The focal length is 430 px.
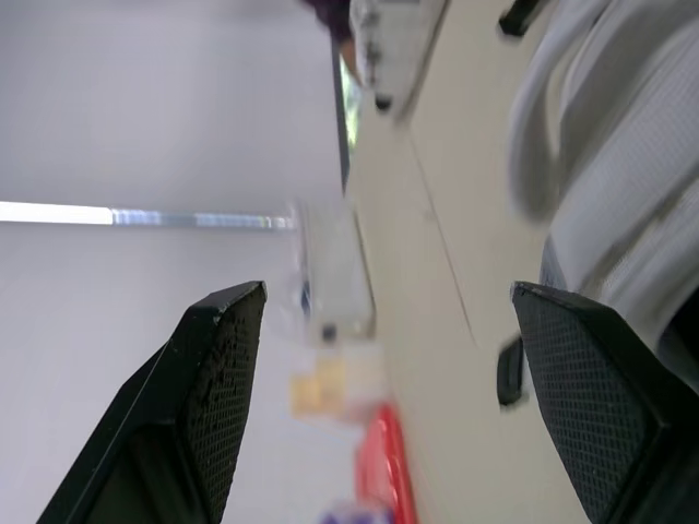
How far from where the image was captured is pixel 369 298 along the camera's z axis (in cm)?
63.8

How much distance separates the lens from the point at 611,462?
0.212 feet

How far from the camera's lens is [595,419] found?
6.8cm

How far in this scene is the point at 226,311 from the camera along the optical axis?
0.073 metres

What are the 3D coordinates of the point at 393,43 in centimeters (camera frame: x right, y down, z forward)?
(4.1, -21.1, 40.9)

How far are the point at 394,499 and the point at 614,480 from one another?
19.10 inches

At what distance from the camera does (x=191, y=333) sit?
2.69 inches

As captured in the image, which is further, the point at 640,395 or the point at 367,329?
the point at 367,329

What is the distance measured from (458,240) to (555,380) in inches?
11.50

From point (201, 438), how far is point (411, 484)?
0.497m

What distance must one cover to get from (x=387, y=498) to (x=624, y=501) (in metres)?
0.510

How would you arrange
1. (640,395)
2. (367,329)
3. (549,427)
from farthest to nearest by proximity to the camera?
(367,329) > (549,427) > (640,395)

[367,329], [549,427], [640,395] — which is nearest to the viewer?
[640,395]

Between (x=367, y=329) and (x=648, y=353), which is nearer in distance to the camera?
(x=648, y=353)

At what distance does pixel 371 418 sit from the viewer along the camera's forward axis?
22.92 inches

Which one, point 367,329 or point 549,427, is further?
point 367,329

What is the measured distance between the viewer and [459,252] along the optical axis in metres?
0.363

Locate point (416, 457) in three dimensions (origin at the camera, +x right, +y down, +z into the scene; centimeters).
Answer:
(7.4, 21.9, 48.0)

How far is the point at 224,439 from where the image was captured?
72mm

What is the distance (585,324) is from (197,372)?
0.063 metres

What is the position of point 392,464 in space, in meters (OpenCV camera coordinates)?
(0.050, 0.243, 0.515)

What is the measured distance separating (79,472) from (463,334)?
328 mm

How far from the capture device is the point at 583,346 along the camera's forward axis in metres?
0.071
